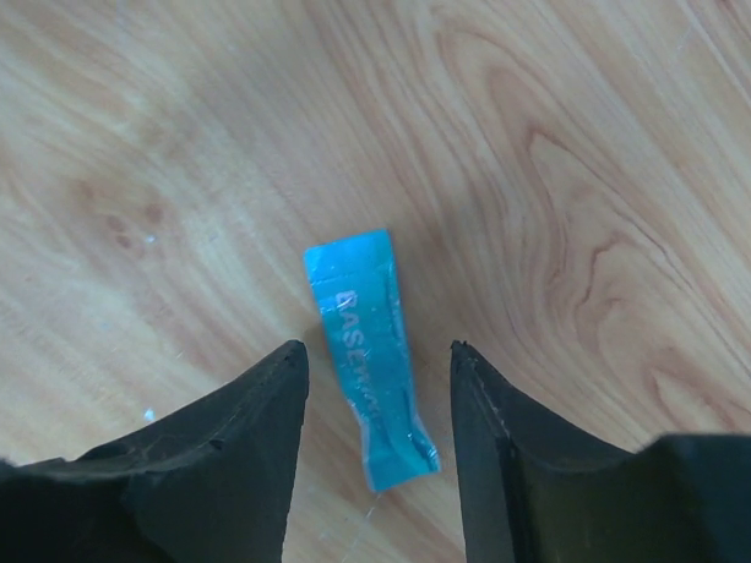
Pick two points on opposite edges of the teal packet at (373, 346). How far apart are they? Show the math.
True size: about 7.5 cm
Edges: (343, 239), (412, 479)
Apparent size = sqrt((412 - 343)^2 + (479 - 239)^2) = 250 px
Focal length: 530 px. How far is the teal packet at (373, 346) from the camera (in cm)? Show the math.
Depth = focal length * true size / apparent size = 530 * 7.5 / 250 = 15.9 cm
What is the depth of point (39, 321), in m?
0.146
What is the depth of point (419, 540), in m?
0.166
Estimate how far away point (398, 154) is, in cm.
14.9
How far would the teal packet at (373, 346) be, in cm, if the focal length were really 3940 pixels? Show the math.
Depth = focal length * true size / apparent size = 3940 * 7.5 / 250 = 118.2 cm
